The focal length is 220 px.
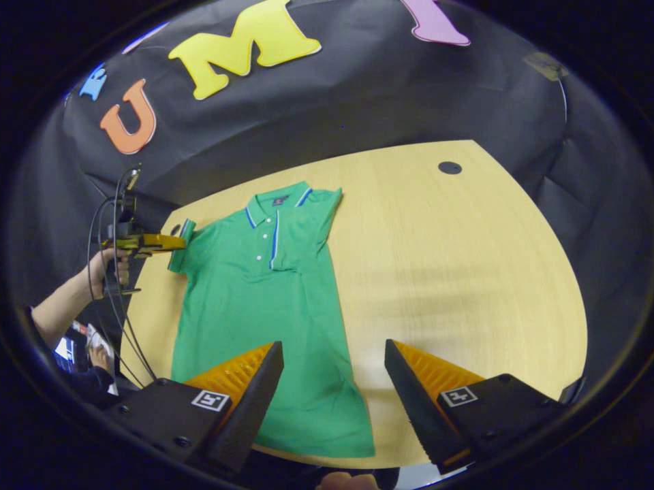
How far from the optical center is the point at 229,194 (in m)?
0.63

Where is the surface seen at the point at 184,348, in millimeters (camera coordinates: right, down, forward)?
(-278, 224, 312)

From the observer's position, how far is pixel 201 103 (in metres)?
0.39

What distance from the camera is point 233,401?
0.06 m

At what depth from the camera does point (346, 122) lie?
46.1 centimetres

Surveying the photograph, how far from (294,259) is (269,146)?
0.39 m

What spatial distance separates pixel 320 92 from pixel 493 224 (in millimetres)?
465

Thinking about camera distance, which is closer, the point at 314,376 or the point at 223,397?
the point at 223,397

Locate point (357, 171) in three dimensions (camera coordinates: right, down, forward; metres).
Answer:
(0.071, -0.197, 0.484)

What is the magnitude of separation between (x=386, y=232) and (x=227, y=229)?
0.39 meters

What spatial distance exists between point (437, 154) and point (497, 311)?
0.42m

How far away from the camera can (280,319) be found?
0.993ft

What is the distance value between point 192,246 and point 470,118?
82.1 cm

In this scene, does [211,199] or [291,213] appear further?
[211,199]

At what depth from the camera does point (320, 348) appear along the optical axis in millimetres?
255

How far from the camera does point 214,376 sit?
8.4 cm

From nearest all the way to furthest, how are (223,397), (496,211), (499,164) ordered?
(223,397)
(496,211)
(499,164)

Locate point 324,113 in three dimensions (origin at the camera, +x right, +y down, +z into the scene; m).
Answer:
(-0.007, -0.357, 0.437)

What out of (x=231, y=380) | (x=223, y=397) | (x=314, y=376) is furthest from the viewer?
(x=314, y=376)

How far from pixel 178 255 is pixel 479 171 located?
732mm

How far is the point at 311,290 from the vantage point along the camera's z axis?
31.4 cm

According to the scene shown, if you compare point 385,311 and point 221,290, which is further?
point 221,290

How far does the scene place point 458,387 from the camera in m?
0.07
